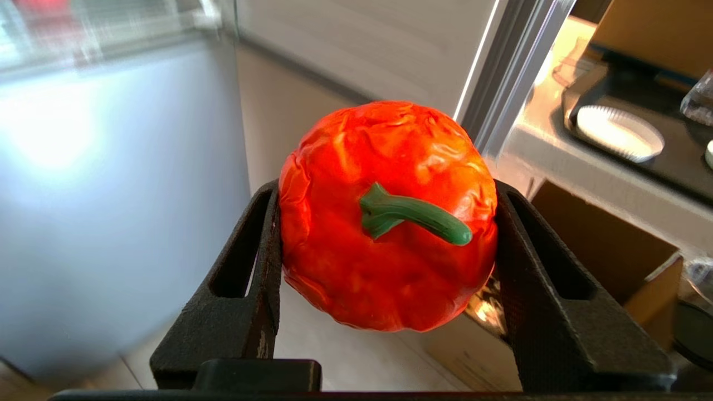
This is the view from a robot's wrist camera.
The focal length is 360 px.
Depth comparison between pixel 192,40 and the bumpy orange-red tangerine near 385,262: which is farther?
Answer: The more distant is pixel 192,40.
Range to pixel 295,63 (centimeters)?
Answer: The depth is 56.0 centimeters.
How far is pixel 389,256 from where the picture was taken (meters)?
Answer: 0.095 meters from the camera.
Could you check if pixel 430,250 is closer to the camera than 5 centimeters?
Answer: No.
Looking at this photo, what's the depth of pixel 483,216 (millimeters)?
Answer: I'd say 97 millimeters.
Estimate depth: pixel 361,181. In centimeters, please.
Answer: Looks like 9.5 centimeters.
